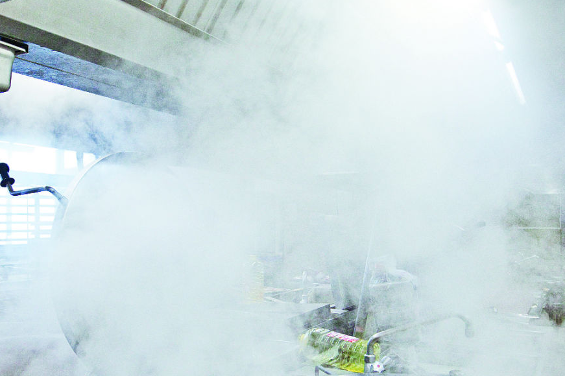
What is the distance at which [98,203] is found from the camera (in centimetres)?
150

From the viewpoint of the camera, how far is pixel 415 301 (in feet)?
10.1

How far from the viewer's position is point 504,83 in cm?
159

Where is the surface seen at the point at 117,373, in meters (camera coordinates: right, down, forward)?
(-0.51, 0.57, 1.50)

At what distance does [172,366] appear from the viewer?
1628 mm

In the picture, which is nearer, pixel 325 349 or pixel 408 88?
pixel 408 88

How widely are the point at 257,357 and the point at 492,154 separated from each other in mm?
1304

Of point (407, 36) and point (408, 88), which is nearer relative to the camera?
point (407, 36)

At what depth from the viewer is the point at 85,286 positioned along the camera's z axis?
1.43 meters

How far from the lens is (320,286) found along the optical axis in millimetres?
3070

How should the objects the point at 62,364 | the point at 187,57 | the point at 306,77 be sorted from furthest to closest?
the point at 62,364 → the point at 306,77 → the point at 187,57

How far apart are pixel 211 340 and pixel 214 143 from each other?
695 millimetres

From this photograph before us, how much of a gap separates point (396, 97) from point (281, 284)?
164 cm

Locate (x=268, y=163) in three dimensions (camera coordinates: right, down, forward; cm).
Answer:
(-6, -9, 192)

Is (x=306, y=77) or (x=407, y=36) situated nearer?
(x=407, y=36)

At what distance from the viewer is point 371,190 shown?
7.93ft

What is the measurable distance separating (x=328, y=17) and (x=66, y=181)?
540 cm

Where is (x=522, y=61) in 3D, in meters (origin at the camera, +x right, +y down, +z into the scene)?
(0.52, -0.27, 1.22)

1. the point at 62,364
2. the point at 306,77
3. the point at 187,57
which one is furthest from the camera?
the point at 62,364

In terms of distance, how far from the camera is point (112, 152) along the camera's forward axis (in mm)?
1787

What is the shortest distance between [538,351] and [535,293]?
171cm

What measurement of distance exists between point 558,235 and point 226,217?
692cm

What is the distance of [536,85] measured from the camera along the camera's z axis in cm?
138
